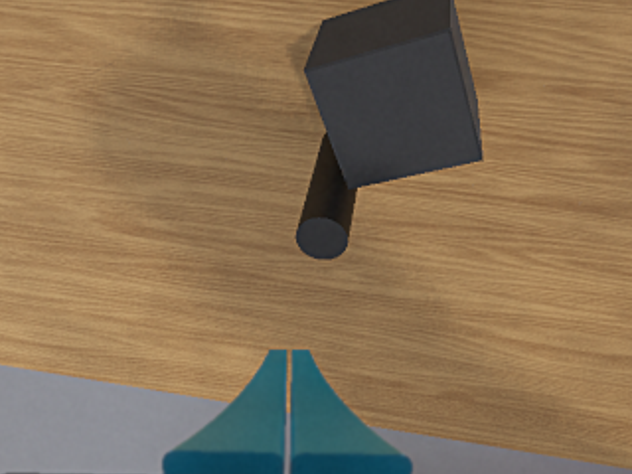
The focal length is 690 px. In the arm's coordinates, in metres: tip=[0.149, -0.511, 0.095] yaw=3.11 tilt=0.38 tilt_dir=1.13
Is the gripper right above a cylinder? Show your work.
Cylinder: at (326, 208)
Where the gripper would land: (344, 124)
Gap right in the picture ≈ -0.003 m
Gap up in the picture ≈ -0.027 m
Picture right, in the arm's axes = (cos(yaw), sin(yaw)) = (cos(3.11), sin(3.11)) = (-1.000, 0.032)
Picture up, in the arm's axes = (-sin(yaw), cos(yaw)) = (-0.032, -1.000)
Move = gap right × picture right + gap up × picture up = -0.003 × (-1.000, 0.032) + (-0.027) × (-0.032, -1.000) = (0.004, 0.027) m
New position = tip + move = (0.149, -0.511) + (0.004, 0.027) = (0.153, -0.484) m
Distance to move = √(0.004² + 0.027²) = 0.027 m
Lined up (within 0.02 m)? 0.027 ≥ 0.02, so no
